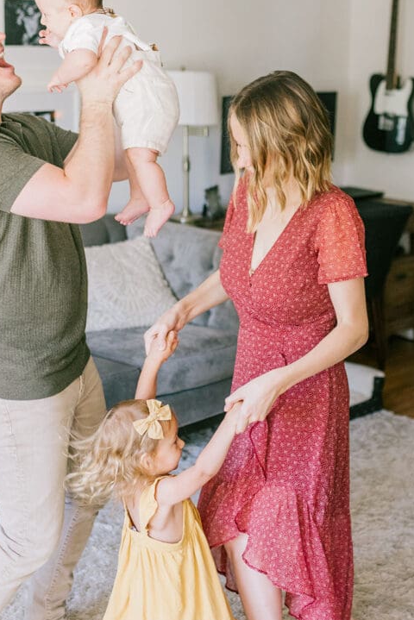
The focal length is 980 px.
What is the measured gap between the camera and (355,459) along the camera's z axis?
12.0 ft

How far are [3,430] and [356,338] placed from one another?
75cm

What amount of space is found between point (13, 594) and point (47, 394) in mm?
474

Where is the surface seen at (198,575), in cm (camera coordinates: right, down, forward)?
(-2, 57, 209)

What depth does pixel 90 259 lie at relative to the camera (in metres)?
3.84

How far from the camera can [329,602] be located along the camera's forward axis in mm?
2207

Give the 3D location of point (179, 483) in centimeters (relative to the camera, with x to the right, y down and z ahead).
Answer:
(-6, 35, 197)

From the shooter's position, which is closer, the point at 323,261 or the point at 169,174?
the point at 323,261

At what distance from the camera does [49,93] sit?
4.09m

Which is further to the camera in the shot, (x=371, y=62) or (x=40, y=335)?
(x=371, y=62)

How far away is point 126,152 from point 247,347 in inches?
20.1

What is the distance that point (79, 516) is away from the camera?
7.54 ft

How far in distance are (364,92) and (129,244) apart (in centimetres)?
210

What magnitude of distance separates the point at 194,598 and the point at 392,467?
167cm

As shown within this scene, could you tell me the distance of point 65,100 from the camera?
4.15m

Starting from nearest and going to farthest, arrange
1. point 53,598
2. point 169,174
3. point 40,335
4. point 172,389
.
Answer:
point 40,335
point 53,598
point 172,389
point 169,174

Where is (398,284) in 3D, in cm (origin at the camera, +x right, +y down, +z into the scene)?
(99, -13, 513)

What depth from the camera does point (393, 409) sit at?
4254mm

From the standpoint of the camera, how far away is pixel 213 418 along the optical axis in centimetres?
369

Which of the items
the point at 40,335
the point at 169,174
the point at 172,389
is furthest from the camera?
the point at 169,174

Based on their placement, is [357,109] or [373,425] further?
[357,109]

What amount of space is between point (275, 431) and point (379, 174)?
360 cm

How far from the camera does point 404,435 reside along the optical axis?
12.8 feet
